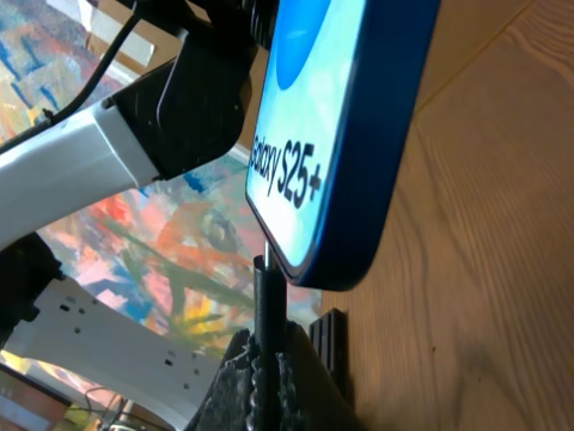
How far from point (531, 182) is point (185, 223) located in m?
0.813

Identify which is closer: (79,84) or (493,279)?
(493,279)

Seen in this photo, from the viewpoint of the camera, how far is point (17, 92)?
0.842m

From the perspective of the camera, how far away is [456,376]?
381 mm

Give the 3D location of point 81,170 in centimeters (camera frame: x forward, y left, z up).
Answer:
(22.3, 12.3, 2.7)

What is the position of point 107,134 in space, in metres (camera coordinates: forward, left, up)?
(0.211, 0.102, 0.046)

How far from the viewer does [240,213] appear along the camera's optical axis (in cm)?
99.9

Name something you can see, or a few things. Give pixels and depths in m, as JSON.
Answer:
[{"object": "phone", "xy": [340, 132], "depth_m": 0.042}, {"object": "thin black charger", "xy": [270, 298], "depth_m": 0.080}]

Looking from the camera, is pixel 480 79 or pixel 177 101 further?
pixel 480 79

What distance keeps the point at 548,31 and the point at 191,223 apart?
0.831 metres

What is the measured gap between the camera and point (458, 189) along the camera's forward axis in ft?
1.750

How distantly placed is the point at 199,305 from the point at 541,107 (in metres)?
1.052

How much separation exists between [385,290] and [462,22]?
47.7cm

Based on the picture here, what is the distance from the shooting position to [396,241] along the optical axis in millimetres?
590

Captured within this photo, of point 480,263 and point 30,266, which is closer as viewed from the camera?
point 30,266

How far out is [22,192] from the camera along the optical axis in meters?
0.230

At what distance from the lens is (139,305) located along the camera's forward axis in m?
1.291

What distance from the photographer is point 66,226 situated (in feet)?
3.634
